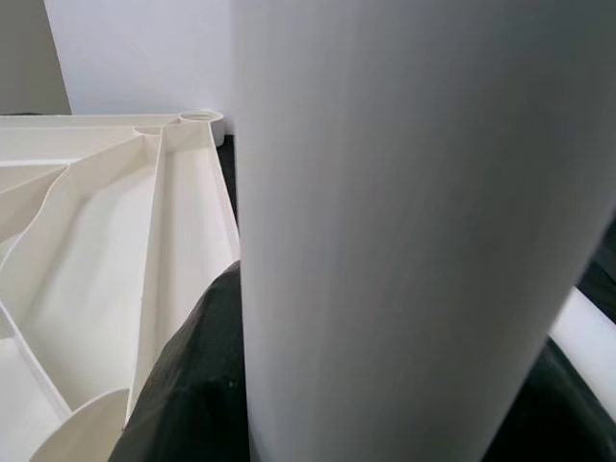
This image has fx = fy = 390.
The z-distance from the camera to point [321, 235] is 51 millimeters.
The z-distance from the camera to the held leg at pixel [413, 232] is 48 millimeters.
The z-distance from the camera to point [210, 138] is 484 millimeters.
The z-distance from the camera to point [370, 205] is 48 millimeters.
